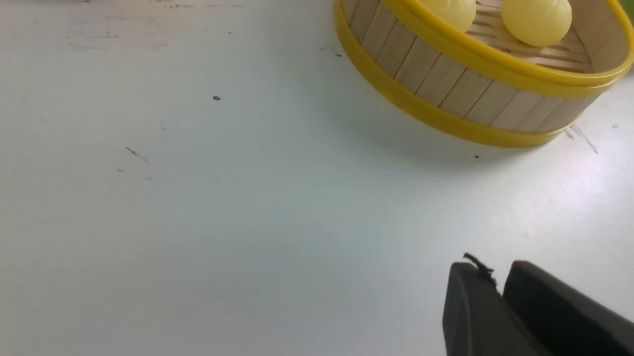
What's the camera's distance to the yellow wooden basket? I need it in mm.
Around 283 mm.

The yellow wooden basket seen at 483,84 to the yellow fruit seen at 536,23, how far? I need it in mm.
Around 91 mm.

